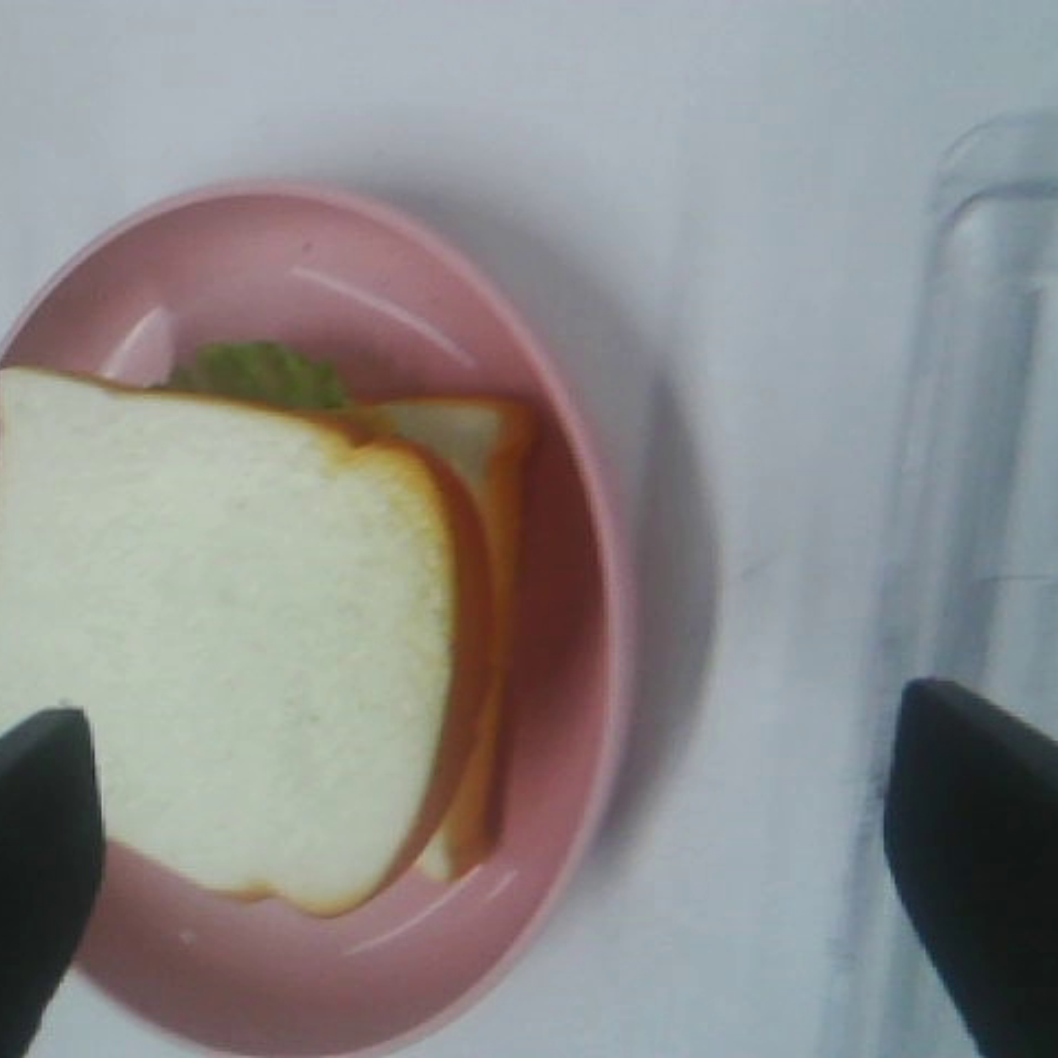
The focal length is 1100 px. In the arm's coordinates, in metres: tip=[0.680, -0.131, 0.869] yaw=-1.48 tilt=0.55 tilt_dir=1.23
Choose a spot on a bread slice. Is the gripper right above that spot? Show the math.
Bread slice: pixel (250, 583)
Spot straight below the gripper: (771, 557)
Error right in the picture ≈ -0.098 m
Error up in the picture ≈ -0.006 m
Picture right, in the arm's axes = (cos(yaw), sin(yaw)) = (cos(-1.48), sin(-1.48)) = (0.091, -0.996)
Picture up, in the arm's axes = (-sin(yaw), cos(yaw)) = (0.996, 0.091)
Move = error right × picture right + error up × picture up = -0.098 × (0.091, -0.996) + (-0.006) × (0.996, 0.091) = (-0.015, 0.097) m
Target = tip + move = (0.680, -0.131) + (-0.015, 0.097) = (0.665, -0.034) m
Length of the move = √((-0.015)² + 0.097²) = 0.098 m
Lined up (within 0.02 m)? 0.098 ≥ 0.02, so no
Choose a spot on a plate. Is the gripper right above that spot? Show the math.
Plate: pixel (318, 270)
Spot straight below the gripper: (771, 557)
Error right in the picture ≈ -0.113 m
Error up in the picture ≈ 0.062 m
Picture right, in the arm's axes = (cos(yaw), sin(yaw)) = (cos(-1.48), sin(-1.48)) = (0.091, -0.996)
Picture up, in the arm's axes = (-sin(yaw), cos(yaw)) = (0.996, 0.091)
Move = error right × picture right + error up × picture up = -0.113 × (0.091, -0.996) + 0.062 × (0.996, 0.091) = (0.051, 0.118) m
Target = tip + move = (0.680, -0.131) + (0.051, 0.118) = (0.731, -0.013) m
Length of the move = √(0.051² + 0.118²) = 0.129 m
Lined up (within 0.02 m)? 0.129 ≥ 0.02, so no
